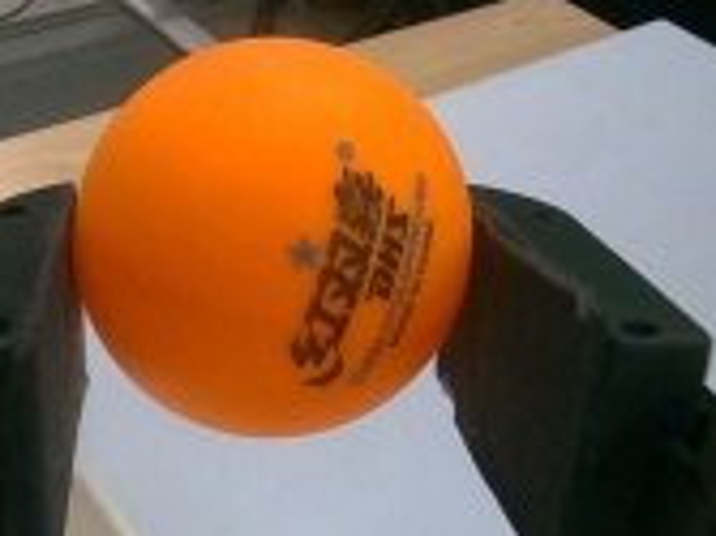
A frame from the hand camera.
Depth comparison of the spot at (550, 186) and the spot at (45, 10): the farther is the spot at (45, 10).
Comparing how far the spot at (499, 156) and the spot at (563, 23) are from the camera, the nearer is the spot at (499, 156).
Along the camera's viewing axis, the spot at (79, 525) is 15.6 cm out.
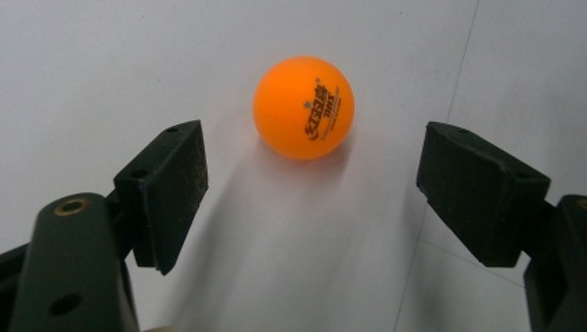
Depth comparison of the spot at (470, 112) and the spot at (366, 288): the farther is the spot at (470, 112).
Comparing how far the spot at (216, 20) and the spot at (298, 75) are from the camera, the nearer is the spot at (298, 75).
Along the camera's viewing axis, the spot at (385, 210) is 12.6 cm out.
